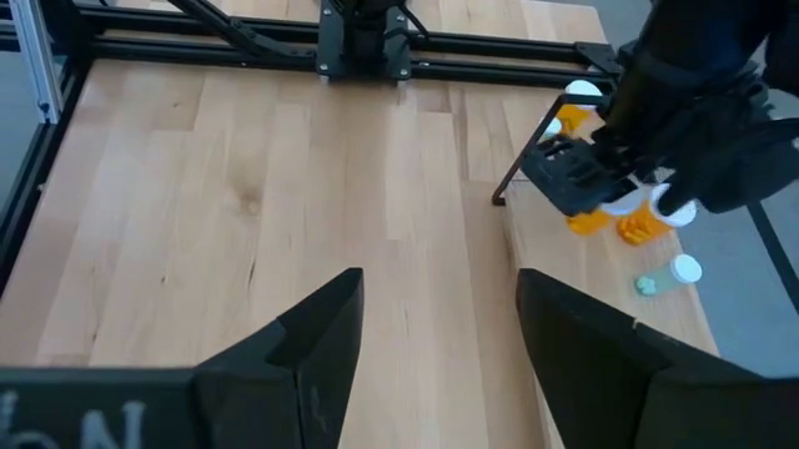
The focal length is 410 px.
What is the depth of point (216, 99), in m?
0.521
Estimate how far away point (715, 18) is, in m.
0.200
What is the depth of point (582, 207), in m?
0.256
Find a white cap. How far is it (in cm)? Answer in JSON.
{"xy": [687, 268], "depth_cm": 37.3}
